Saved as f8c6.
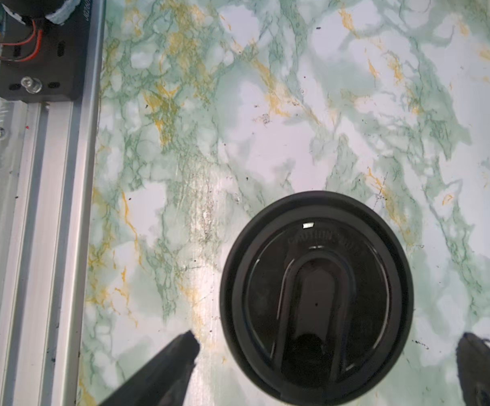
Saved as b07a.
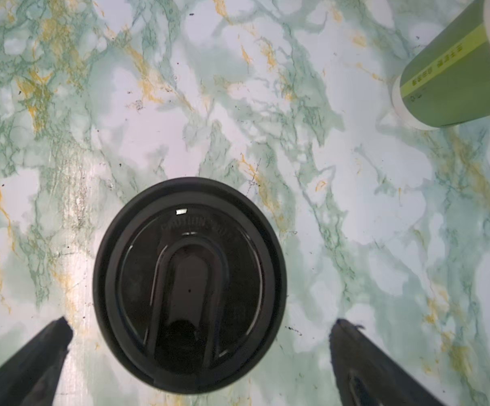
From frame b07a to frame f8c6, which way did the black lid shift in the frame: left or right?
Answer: Right
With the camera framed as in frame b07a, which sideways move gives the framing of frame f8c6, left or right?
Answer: Left
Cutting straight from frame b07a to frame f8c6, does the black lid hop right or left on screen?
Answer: Right
